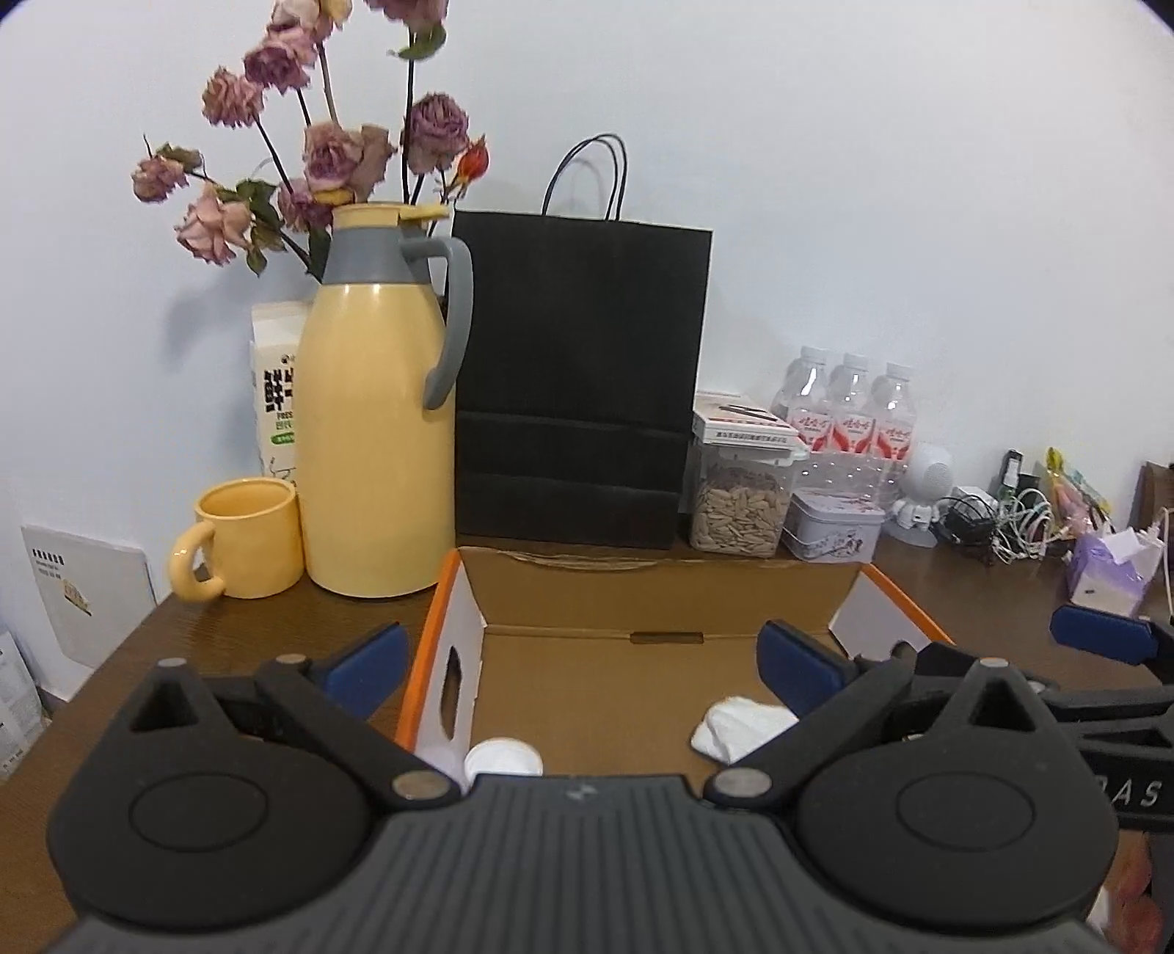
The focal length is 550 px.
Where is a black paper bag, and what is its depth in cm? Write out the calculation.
Position in the image: (580, 381)
Edges: (571, 544), (583, 218)
Span in pixels = √((583 - 571)² + (544 - 218)²) = 326 px
Actual span ≈ 33.0 cm
Distance from the camera = focal length × actual span / span in pixels = 550 × 33.0 / 326 = 55.7 cm
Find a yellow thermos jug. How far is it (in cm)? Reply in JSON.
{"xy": [373, 448], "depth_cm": 38.9}
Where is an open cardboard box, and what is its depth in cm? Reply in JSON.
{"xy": [660, 579], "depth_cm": 39.6}
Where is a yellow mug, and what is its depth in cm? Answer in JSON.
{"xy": [243, 539], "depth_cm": 37.9}
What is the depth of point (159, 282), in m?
0.559
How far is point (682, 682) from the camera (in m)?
0.370
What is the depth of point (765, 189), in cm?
55.8
